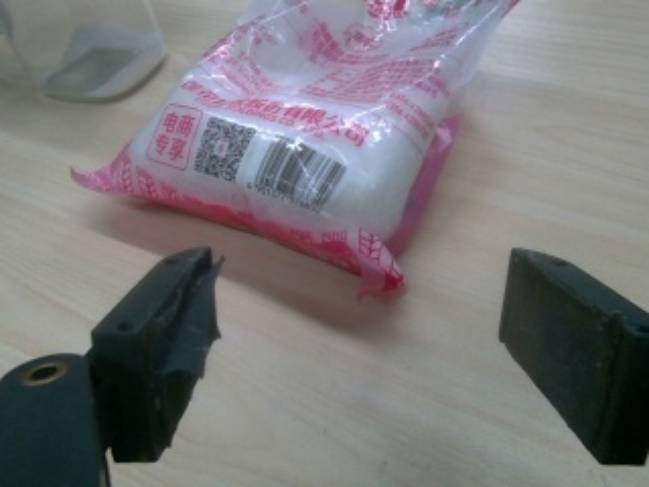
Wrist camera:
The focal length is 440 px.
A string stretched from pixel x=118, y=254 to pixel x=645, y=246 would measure 8.5 in.
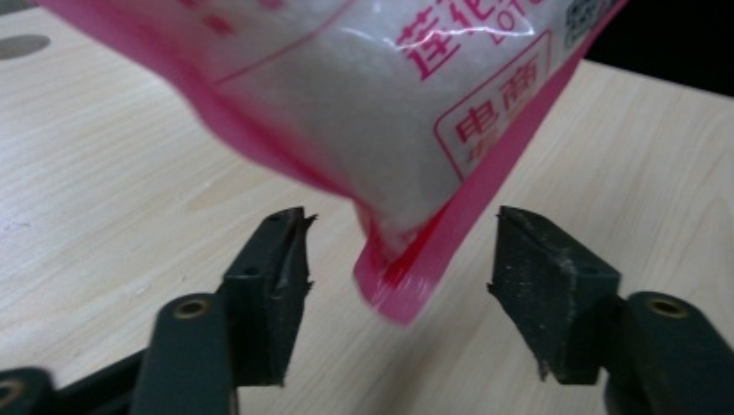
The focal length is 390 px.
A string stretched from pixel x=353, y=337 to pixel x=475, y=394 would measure 1.7 in.
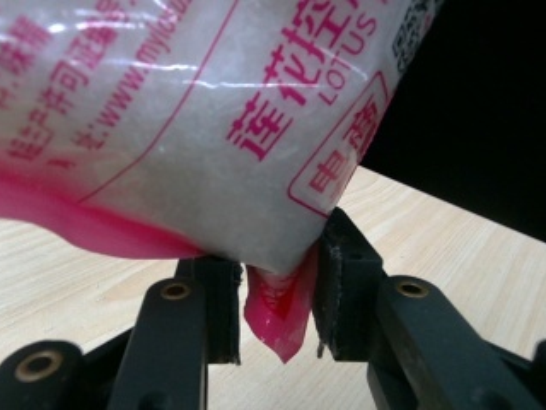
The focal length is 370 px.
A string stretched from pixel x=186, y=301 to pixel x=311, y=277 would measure 1.3 in.
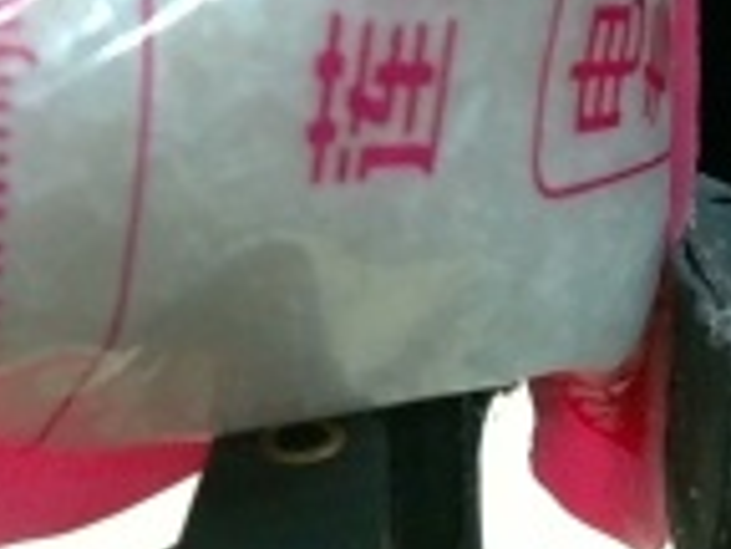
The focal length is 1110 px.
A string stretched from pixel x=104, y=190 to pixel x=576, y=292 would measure 1.3 in.
